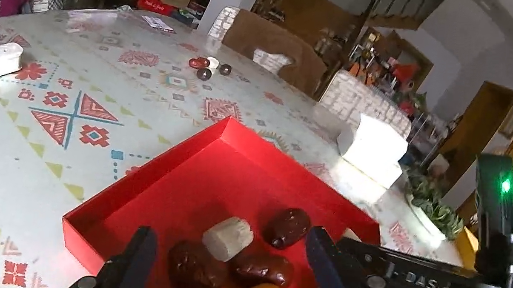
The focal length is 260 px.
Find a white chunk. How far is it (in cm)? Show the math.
Location: (229, 238)
Edges: (218, 222), (238, 253)
Apparent size = sqrt((238 - 218)**2 + (253 - 222)**2) = 37 px
Actual size ~ 2.7 cm
Depth = focal length * actual size / apparent size = 260 * 2.7 / 37 = 19.0 cm
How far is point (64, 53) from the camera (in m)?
0.323
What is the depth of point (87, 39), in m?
0.395
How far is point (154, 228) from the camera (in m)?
0.187
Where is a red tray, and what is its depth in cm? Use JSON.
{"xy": [93, 227], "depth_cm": 16.0}
